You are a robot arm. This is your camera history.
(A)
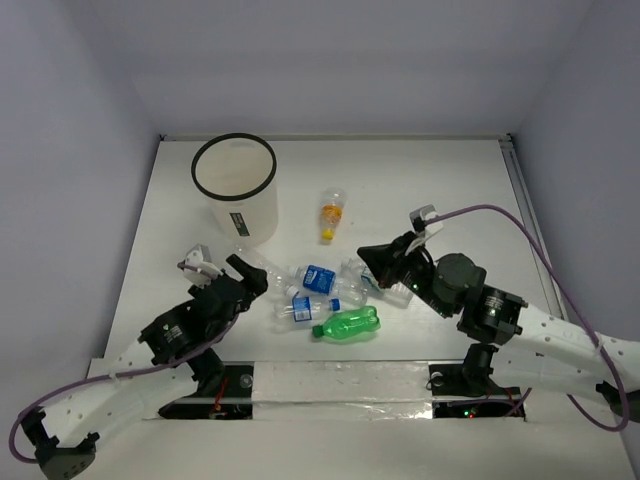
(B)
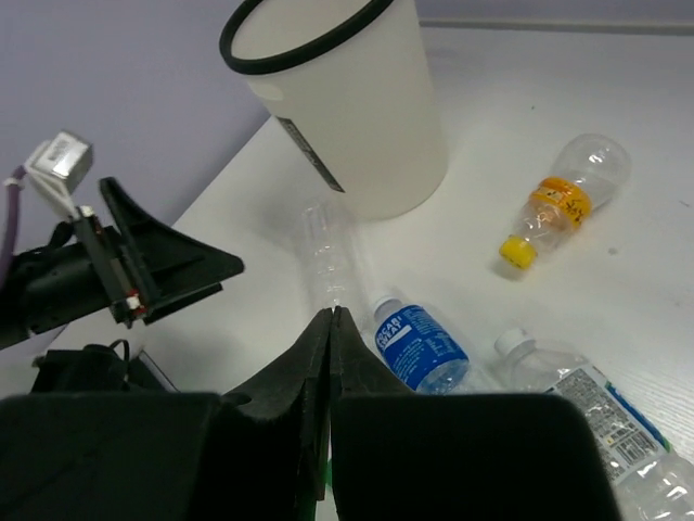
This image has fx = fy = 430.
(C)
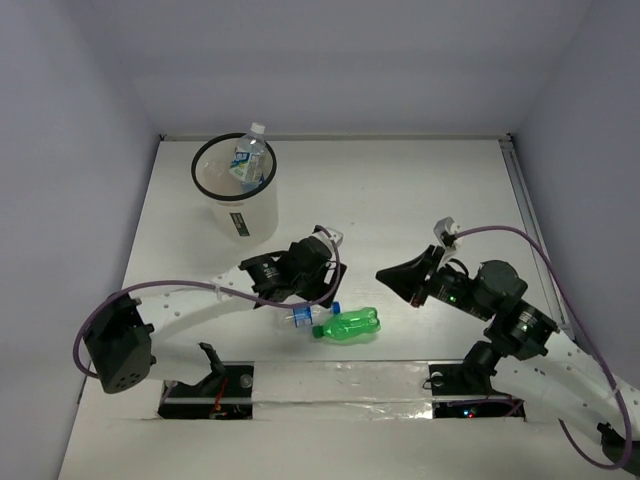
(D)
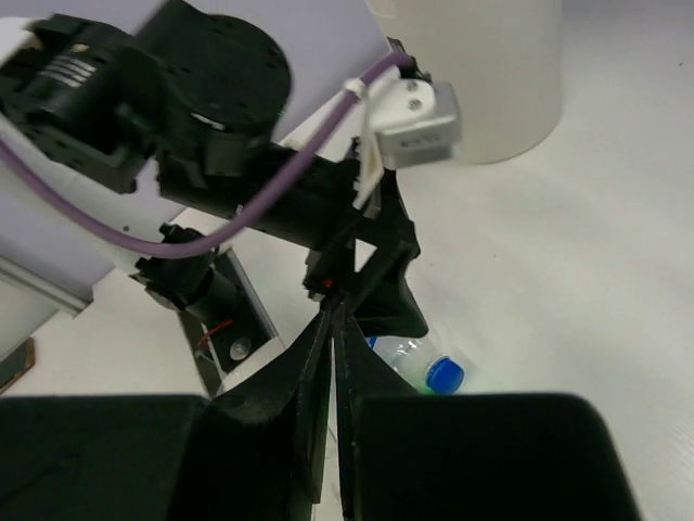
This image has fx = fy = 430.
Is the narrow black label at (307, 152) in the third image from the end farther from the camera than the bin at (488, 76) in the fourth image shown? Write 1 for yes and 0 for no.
1
